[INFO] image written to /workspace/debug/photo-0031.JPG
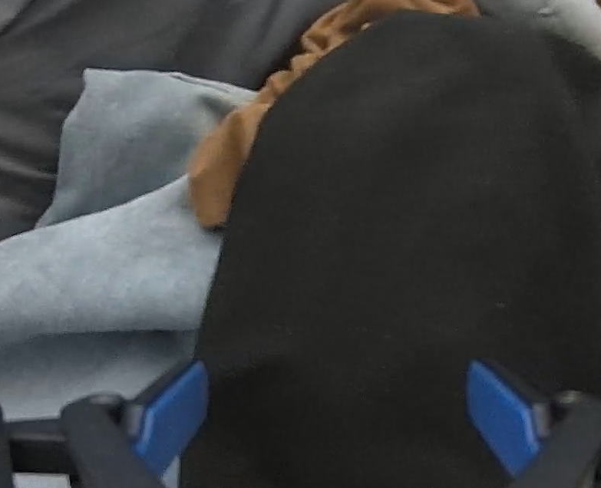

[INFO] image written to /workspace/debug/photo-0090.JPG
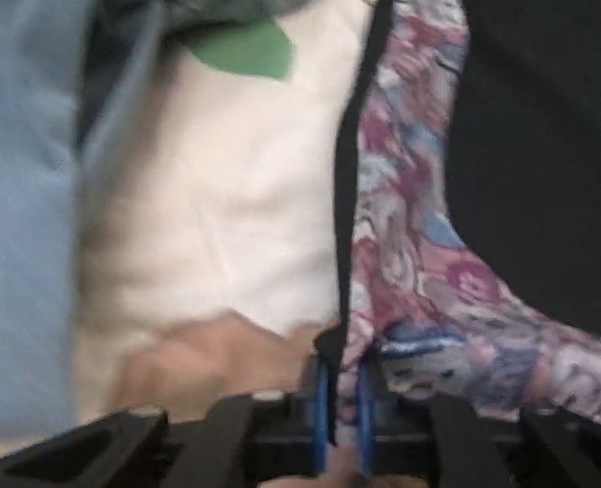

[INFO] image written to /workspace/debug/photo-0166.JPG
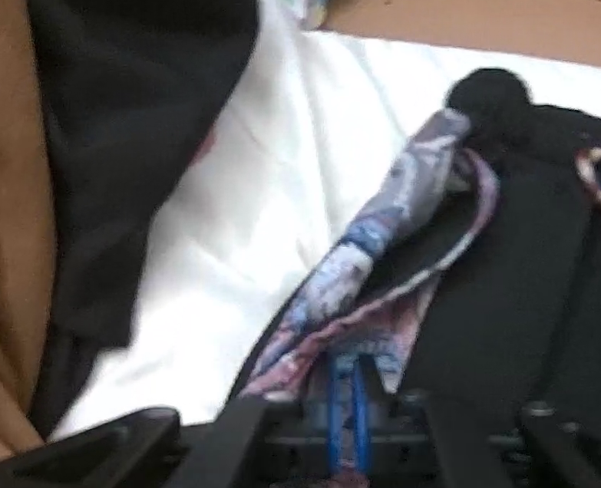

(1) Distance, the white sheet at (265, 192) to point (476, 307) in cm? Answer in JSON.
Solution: {"value_cm": 8}
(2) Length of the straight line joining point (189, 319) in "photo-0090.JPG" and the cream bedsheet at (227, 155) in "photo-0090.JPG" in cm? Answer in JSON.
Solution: {"value_cm": 7}
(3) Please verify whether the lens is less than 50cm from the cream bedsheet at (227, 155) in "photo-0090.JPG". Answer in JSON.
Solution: {"value": true}
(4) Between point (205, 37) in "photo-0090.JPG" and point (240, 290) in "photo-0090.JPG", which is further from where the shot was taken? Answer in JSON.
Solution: {"value": "point (205, 37) in \"photo-0090.JPG\""}
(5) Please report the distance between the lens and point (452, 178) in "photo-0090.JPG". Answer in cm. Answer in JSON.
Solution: {"value_cm": 26}
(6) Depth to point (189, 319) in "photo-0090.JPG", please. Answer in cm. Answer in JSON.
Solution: {"value_cm": 21}
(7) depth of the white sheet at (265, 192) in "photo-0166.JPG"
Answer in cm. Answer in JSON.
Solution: {"value_cm": 20}
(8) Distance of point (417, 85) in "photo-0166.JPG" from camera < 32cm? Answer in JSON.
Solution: {"value": true}
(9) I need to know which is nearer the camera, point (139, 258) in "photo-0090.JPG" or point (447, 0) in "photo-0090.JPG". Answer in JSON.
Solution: {"value": "point (139, 258) in \"photo-0090.JPG\""}
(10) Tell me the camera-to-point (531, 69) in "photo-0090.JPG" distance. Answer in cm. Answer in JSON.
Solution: {"value_cm": 29}
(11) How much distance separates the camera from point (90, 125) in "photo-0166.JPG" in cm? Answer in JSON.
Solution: {"value_cm": 15}
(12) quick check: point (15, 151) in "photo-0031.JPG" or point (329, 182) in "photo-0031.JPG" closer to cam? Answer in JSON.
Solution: {"value": "point (329, 182) in \"photo-0031.JPG\""}
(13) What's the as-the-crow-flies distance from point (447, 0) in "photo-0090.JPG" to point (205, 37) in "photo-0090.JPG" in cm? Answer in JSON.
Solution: {"value_cm": 13}
